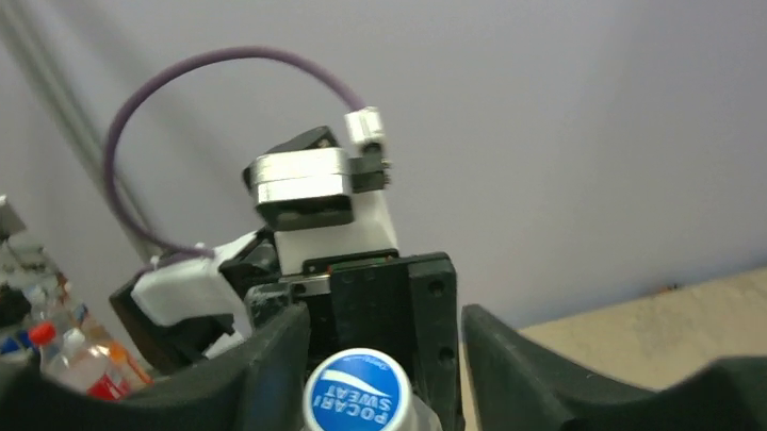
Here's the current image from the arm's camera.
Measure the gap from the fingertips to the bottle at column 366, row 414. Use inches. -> Around 1.2in.
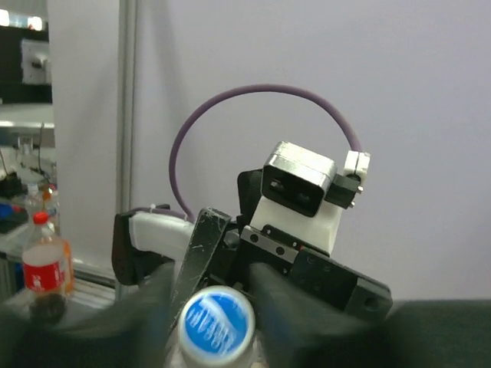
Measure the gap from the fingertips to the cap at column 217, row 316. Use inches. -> Around 1.0in.
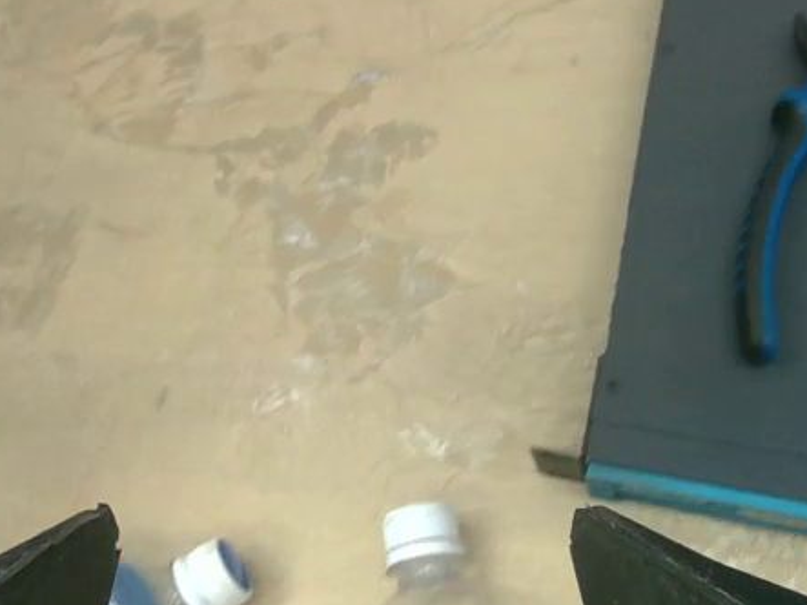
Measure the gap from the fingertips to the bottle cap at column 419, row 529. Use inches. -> Around 6.5in.
